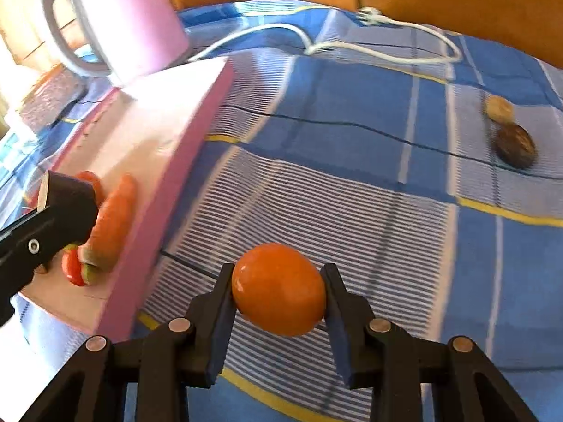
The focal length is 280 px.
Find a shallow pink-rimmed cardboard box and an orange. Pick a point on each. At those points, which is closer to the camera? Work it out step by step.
Shallow pink-rimmed cardboard box: pixel (147, 130), depth ≈ 28.3 cm
Orange: pixel (278, 288), depth ≈ 9.8 cm
Depths: 9.8 < 28.3
Answer: orange
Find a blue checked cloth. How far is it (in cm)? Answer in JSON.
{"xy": [365, 163], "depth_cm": 20.2}
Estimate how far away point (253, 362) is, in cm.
12.9
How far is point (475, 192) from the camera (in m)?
0.168
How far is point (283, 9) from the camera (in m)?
0.394
